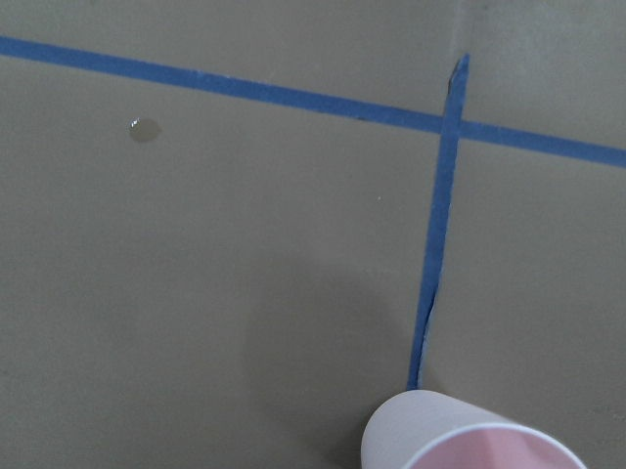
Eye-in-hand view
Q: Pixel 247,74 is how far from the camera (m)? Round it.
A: about 0.24 metres
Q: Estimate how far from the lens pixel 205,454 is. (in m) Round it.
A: about 0.22 metres
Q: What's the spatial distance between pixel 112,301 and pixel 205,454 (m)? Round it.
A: about 0.09 metres
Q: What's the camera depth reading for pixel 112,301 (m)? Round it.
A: about 0.22 metres
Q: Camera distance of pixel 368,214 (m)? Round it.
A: about 0.23 metres
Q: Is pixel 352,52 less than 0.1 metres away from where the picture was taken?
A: nope
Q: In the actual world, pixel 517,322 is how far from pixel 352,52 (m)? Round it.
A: about 0.16 metres
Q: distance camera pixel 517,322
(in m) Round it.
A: about 0.23 metres
